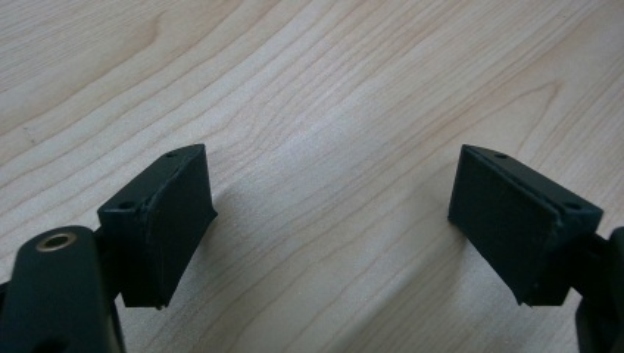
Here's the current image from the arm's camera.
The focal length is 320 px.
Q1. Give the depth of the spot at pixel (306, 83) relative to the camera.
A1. around 0.126 m

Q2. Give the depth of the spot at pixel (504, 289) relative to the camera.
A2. around 0.096 m

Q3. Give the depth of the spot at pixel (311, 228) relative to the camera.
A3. around 0.103 m

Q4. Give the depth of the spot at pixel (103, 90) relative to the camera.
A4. around 0.122 m

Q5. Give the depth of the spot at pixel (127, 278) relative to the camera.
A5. around 0.064 m

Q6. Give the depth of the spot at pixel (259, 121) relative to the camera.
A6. around 0.118 m

